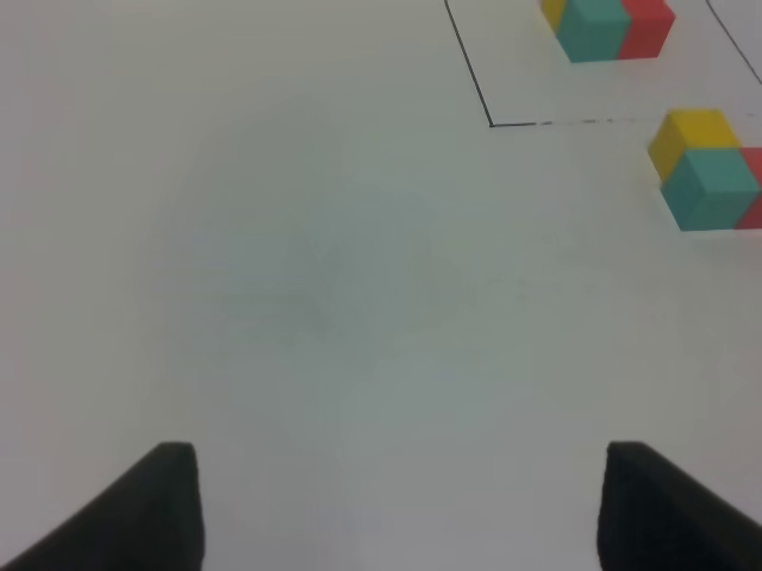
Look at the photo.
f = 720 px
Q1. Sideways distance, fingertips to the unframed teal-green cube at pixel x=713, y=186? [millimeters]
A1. Estimate: 204 mm to the right.

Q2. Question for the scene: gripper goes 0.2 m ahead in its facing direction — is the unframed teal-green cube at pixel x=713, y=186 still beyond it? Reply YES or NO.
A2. YES.

